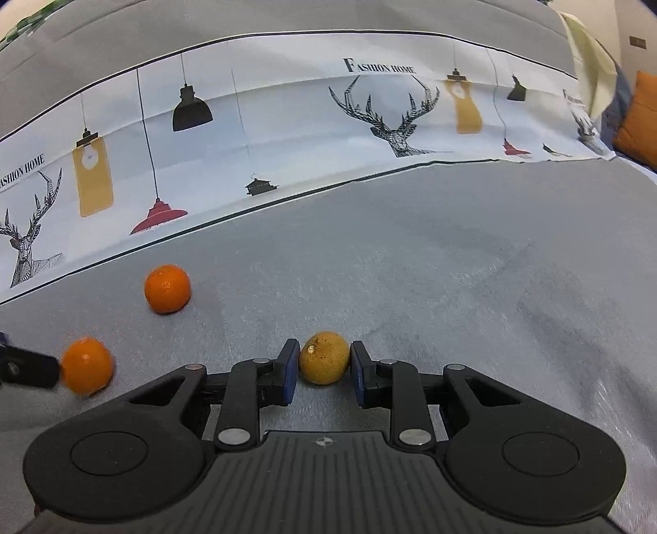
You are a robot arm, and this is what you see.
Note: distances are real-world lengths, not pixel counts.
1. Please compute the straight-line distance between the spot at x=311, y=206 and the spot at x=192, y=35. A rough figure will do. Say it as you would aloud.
Thirty-two centimetres
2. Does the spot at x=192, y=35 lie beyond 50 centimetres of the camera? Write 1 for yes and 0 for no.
0
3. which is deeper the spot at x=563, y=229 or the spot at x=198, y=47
The spot at x=198, y=47
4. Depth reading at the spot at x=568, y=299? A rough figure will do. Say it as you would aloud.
Sixteen centimetres
